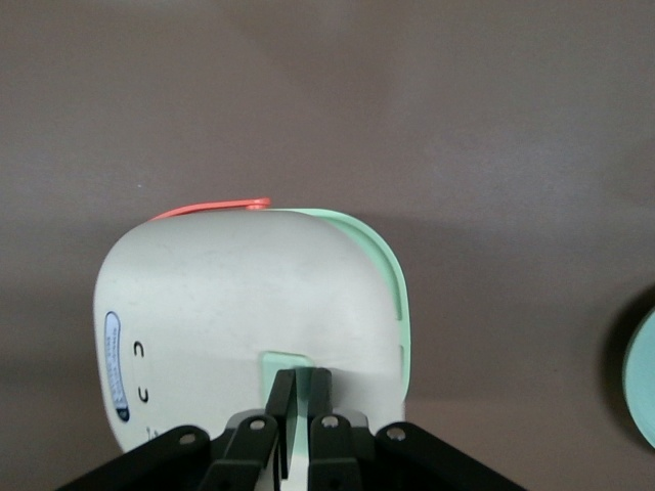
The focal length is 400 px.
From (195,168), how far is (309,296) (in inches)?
11.41

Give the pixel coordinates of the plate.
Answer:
(645, 382)

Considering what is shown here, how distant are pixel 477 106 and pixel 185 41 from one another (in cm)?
29.4

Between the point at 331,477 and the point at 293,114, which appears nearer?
the point at 331,477

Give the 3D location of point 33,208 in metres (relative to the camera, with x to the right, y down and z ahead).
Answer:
(-0.317, -0.040, 0.414)

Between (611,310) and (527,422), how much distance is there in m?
0.14

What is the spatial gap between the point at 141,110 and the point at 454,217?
13.09 inches

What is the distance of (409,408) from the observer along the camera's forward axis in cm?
40.8

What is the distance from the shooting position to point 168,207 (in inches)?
15.95

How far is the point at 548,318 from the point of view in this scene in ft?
1.29

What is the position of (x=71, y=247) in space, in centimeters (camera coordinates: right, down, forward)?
(-27.7, 0.1, 41.5)

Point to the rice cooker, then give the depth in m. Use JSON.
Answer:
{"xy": [246, 307], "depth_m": 0.166}

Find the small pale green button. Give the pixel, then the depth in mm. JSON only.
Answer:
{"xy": [292, 358], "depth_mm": 161}

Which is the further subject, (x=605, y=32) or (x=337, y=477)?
(x=605, y=32)

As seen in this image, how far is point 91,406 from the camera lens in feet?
1.41

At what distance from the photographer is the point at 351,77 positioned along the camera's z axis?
1.253ft

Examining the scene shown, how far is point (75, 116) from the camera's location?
0.40 m

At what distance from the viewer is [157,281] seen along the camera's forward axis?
17.9cm

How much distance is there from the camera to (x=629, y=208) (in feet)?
1.24
